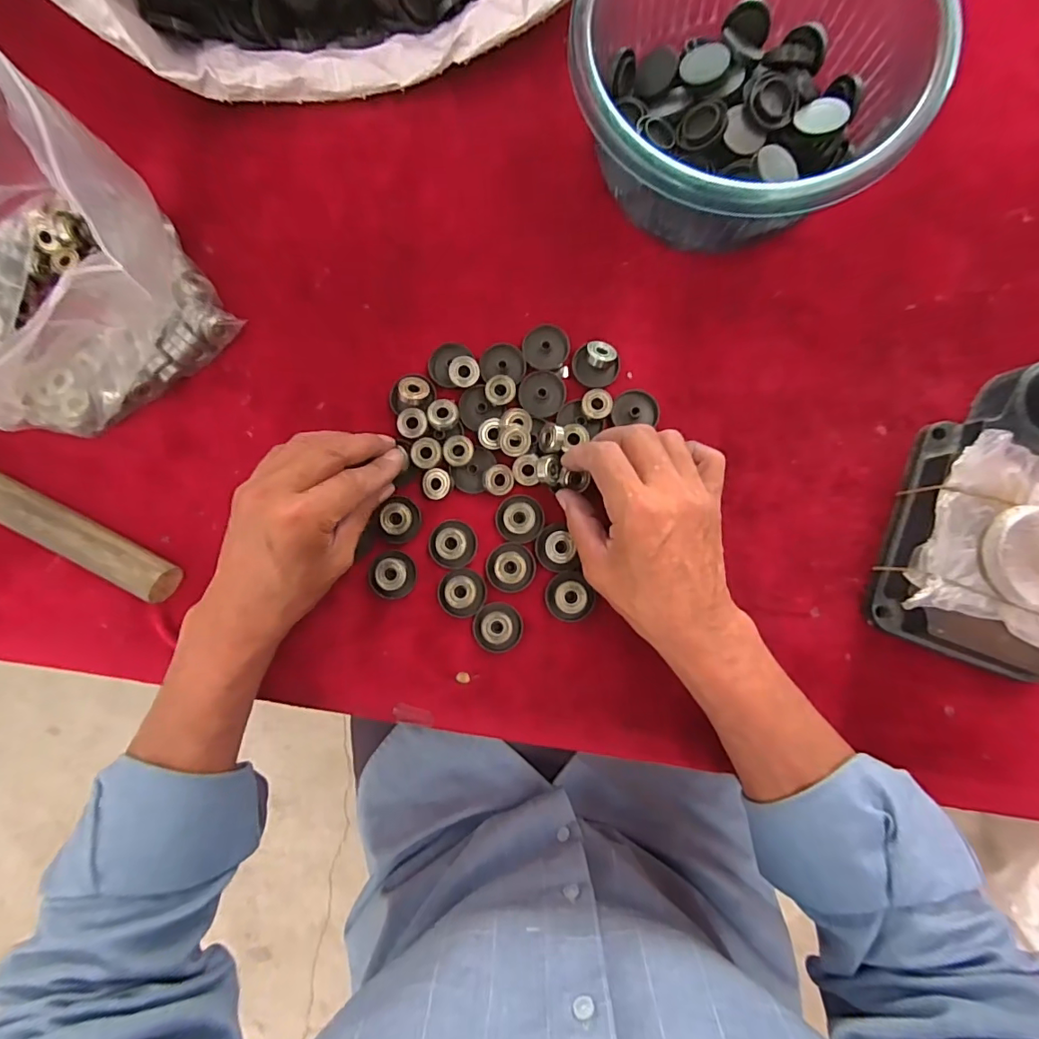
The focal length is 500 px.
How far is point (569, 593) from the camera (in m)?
0.33
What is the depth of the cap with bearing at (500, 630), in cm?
34.0
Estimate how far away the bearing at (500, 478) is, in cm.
34.6
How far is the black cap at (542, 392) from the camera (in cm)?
35.8
